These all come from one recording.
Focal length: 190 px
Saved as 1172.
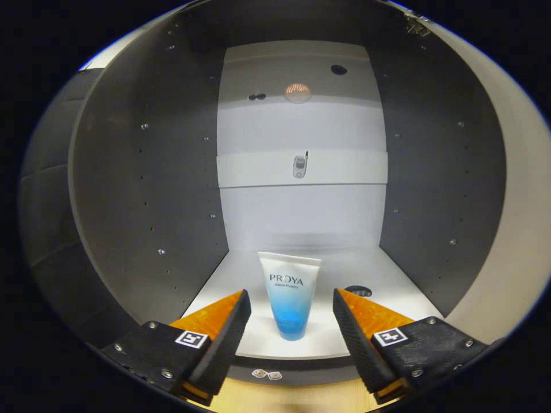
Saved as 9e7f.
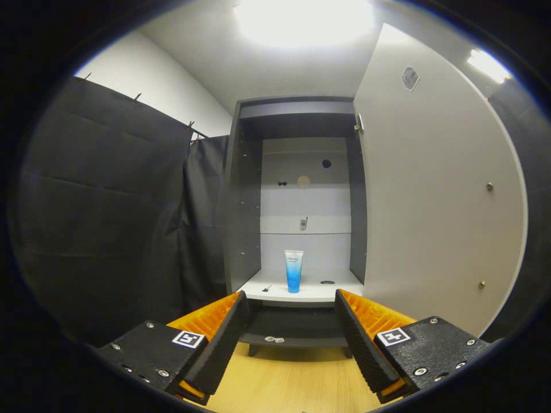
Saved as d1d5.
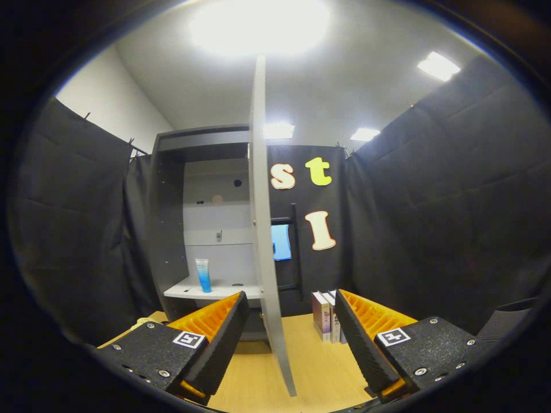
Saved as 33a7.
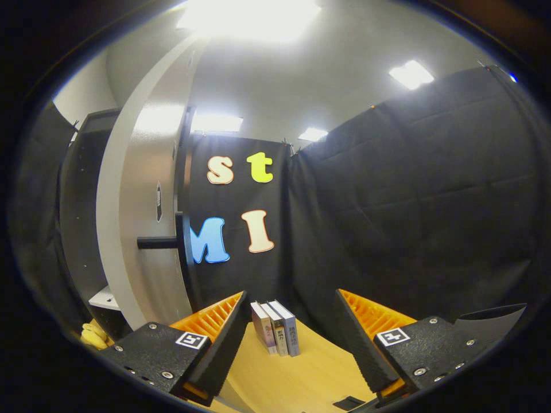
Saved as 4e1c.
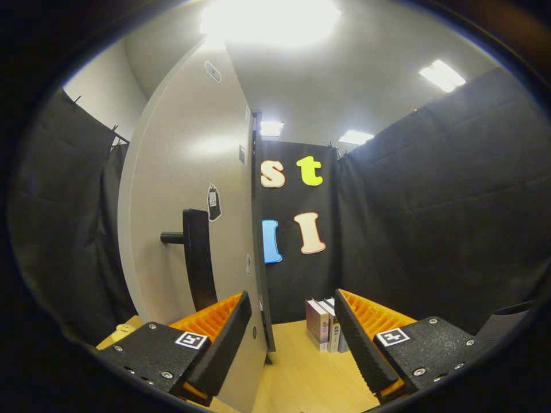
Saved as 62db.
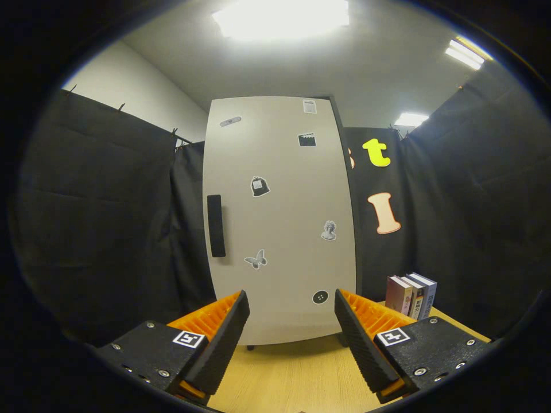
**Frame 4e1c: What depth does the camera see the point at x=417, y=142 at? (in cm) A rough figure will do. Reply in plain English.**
That's 67 centimeters.

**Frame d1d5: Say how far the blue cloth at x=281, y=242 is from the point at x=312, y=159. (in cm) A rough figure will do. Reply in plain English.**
It's about 76 centimeters.

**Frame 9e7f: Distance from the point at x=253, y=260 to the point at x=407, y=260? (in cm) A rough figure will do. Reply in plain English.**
They're about 48 centimeters apart.

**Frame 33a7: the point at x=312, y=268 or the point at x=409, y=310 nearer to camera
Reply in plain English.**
It looks like the point at x=409, y=310 is nearer.

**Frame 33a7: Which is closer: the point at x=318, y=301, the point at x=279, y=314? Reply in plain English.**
The point at x=279, y=314 is the nearer one.

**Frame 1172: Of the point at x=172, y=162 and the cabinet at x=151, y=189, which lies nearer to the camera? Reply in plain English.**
Should be the cabinet at x=151, y=189.

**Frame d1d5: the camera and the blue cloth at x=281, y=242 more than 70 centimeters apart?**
Yes

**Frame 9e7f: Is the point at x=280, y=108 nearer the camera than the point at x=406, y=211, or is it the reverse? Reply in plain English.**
It looks like the point at x=406, y=211 is nearer.

